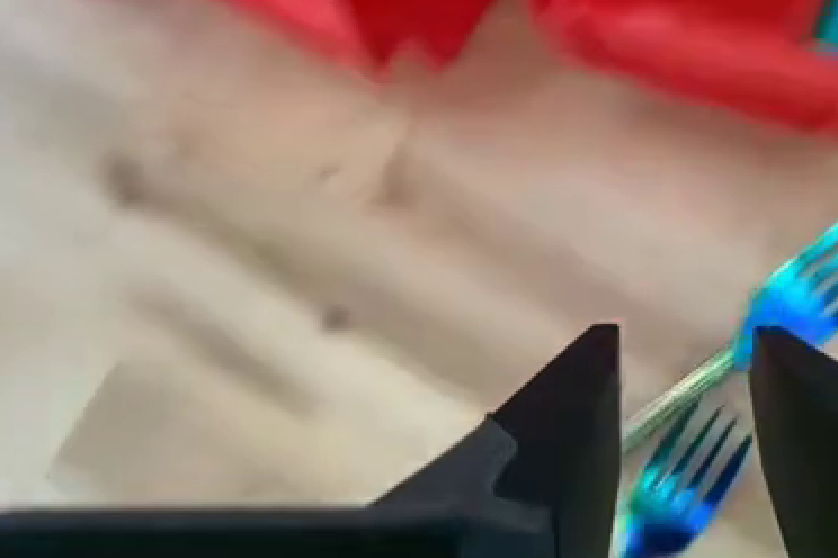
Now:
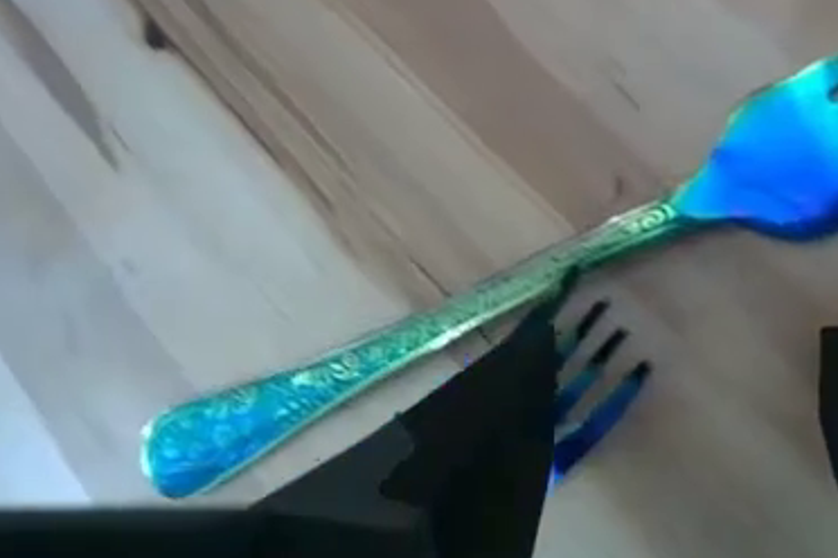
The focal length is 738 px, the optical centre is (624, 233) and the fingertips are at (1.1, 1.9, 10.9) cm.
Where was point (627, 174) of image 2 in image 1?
[695, 341]
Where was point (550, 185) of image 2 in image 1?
[651, 358]
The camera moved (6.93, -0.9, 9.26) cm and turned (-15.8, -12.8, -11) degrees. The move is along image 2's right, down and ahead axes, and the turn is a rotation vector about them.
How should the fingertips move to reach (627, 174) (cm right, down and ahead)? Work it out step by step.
Match in image 1: (695, 341)
Lens distortion: small
Without the rotation = (695, 341) rotated by (15.8, 12.8, 11) degrees = (864, 165)
Shift in x = 864 - 627 = 237 px
Pixels from centre = 864 - 624 = 240 px
Depth = (focal length × move right - pixels from centre × move ahead) / shift = (738 × 6.93 - 240 × 9.26) / 237 = (5114.34 - 2222.4) / 237 = 2891.94 / 237 = 12.2 cm
Right of the camera = (x - centre x) × depth / focal length = (627 - 624) × 12.2 / 738 = 0.0 cm
Down from the camera = (y - centre y) × depth / focal length = (174 - 233) × 12.2 / 738 = -1.0 cm
From the fingertips = (right, down, depth) - fingertips = (0.0, -1.0, 12.2) - (1.1, 1.9, 10.9) = (-1.1, -2.9, 1.3) cm
Is that point where the fingertips would close? no
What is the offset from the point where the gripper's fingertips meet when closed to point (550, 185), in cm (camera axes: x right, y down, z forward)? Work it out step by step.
Match in image 1: (651, 358)
Lens distortion: small
Without the rotation = (651, 358) rotated by (15.8, 12.8, 11) degrees = (814, 173)
Shift in x = 814 - 550 = 264 px
Pixels from centre = 814 - 624 = 190 px
Depth = (focal length × move right - pixels from centre × move ahead) / shift = (738 × 6.93 - 190 × 9.26) / 264 = (5114.34 - 1759.4) / 264 = 3354.94 / 264 = 12.7 cm
Right of the camera = (x - centre x) × depth / focal length = (550 - 624) × 12.7 / 738 = -1.3 cm
Down from the camera = (y - centre y) × depth / focal length = (185 - 233) × 12.7 / 738 = -0.8 cm
From the fingertips = (right, down, depth) - fingertips = (-1.3, -0.8, 12.7) - (1.1, 1.9, 10.9) = (-2.4, -2.7, 1.8) cm
Is that point where the fingertips would close? no
